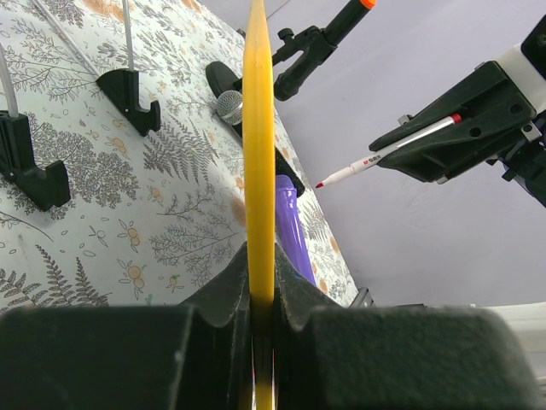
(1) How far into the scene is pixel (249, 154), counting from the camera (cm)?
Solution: From the lens, pixel (249, 154) is about 7.2 centimeters away.
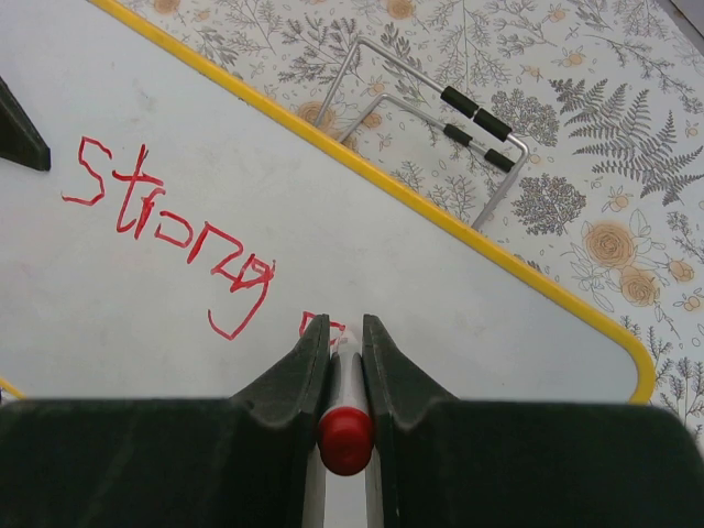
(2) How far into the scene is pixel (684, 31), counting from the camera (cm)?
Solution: From the lens, pixel (684, 31) is about 42.2 centimeters away.
